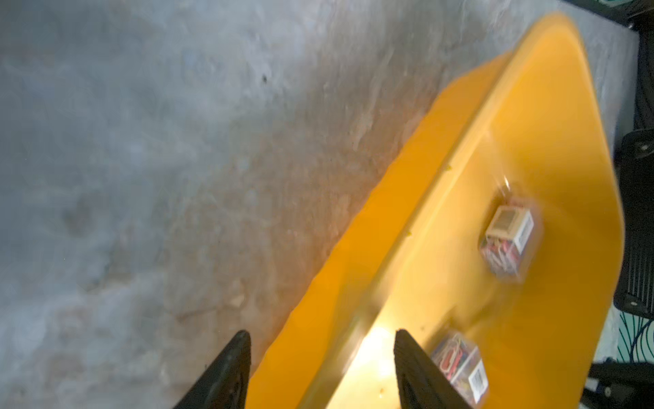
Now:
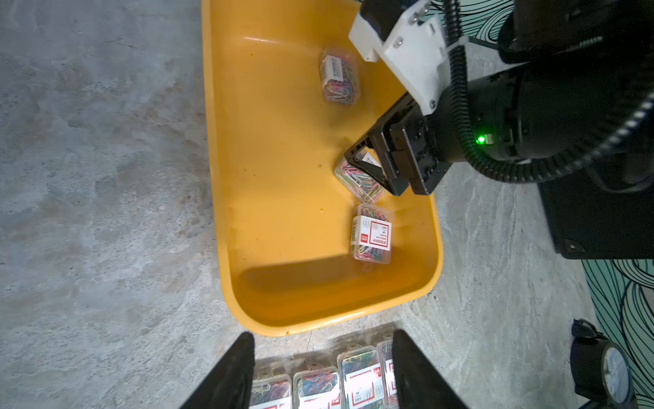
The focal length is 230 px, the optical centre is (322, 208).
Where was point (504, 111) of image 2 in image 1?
moved
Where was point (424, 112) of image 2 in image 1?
moved
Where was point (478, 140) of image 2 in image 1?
moved
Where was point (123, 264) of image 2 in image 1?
out of view
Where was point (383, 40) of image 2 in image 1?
moved
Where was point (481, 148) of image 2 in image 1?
moved
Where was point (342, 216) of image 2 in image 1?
hidden
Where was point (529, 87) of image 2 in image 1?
moved
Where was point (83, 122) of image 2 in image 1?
out of view
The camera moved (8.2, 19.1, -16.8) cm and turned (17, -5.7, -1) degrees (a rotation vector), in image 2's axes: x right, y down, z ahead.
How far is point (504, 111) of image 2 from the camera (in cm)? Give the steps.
In image 1: it moved, so can't triangulate
Depth by eye: about 14.3 cm
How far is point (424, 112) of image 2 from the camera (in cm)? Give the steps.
In image 1: it moved, so can't triangulate
Depth by eye: about 17.5 cm
